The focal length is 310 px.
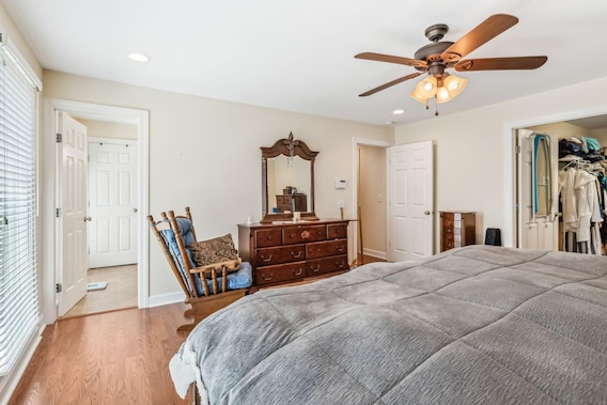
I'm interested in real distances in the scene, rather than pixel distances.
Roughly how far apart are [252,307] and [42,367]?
2017 mm

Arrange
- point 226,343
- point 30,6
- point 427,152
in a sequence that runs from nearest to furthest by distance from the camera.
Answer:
point 226,343
point 30,6
point 427,152

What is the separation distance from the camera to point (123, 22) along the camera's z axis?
6.68 feet

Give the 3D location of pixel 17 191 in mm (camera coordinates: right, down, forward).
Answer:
(-1950, -74, 2103)

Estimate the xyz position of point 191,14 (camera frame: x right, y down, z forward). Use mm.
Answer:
(-713, -1201, 1948)

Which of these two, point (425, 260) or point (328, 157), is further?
point (328, 157)

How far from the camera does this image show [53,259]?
2.88 meters

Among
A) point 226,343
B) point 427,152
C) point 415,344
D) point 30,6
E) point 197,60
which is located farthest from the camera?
point 427,152

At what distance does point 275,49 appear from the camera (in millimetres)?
2439

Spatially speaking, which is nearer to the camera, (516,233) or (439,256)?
(439,256)

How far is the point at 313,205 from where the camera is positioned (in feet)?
14.4

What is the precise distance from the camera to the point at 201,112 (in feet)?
11.8

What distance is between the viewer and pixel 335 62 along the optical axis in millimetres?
2684

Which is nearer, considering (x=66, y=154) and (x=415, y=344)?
(x=415, y=344)

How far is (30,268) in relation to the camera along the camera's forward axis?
7.82 ft

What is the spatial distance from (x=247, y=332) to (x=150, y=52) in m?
2.40

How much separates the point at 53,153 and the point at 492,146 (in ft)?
16.1

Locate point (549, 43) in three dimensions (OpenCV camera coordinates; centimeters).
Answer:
(186, -121, 235)

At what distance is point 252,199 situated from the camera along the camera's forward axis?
3939 millimetres

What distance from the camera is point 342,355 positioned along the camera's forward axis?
2.86ft

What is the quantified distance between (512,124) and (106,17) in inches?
168

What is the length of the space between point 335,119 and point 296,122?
0.68 meters

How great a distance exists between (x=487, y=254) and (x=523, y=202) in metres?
2.46
